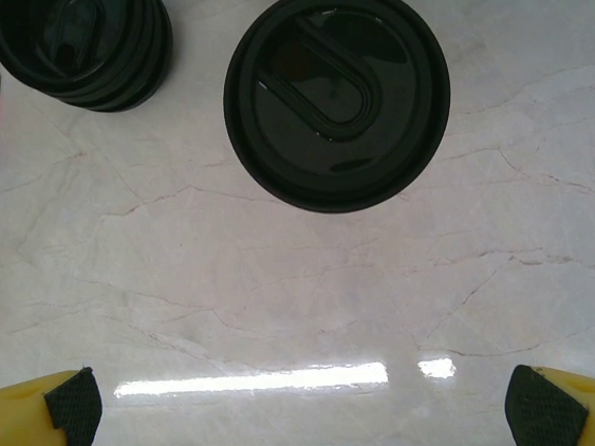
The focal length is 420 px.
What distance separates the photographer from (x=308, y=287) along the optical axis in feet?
0.923

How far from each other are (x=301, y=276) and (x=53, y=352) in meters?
0.196

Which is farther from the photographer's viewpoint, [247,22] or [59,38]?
[247,22]

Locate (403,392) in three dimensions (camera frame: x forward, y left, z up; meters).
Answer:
(0.279, -0.072, -0.115)

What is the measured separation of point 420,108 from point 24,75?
0.716 ft

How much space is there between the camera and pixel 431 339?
0.901ft

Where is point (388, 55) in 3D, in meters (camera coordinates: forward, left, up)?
(0.150, -0.033, 0.060)

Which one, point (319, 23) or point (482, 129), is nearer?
point (319, 23)

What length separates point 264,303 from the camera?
0.935ft

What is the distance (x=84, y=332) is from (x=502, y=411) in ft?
0.980

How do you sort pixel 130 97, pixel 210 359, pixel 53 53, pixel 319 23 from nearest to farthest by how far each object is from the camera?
1. pixel 319 23
2. pixel 53 53
3. pixel 130 97
4. pixel 210 359

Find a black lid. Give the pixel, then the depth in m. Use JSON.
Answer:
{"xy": [337, 96], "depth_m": 0.156}

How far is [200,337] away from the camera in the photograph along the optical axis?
0.955 feet

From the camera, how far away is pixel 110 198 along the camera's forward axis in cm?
29.2

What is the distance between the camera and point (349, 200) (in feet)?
0.537

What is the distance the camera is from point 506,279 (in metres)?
0.267

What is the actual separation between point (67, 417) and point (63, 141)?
26.2 centimetres

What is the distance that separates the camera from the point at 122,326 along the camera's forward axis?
297mm
